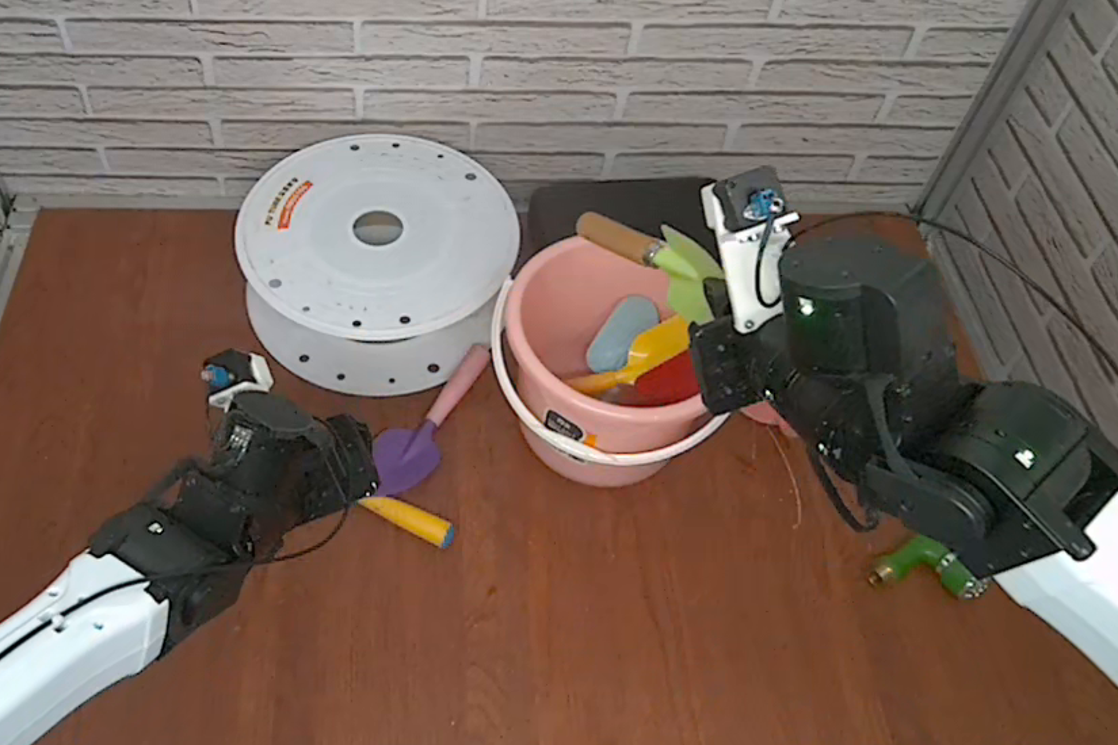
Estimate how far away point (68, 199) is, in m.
1.25
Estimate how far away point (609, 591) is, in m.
0.92
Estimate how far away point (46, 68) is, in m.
1.11
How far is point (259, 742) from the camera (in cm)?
83.2
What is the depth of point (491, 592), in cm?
91.7
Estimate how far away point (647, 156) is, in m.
1.22
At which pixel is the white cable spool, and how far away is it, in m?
(369, 267), 1.046 m
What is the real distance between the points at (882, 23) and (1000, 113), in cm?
18.4
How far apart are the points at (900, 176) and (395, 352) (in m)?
0.69
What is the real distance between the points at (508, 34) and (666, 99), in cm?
20.9
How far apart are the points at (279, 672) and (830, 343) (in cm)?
59.6
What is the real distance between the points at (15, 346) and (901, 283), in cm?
93.6
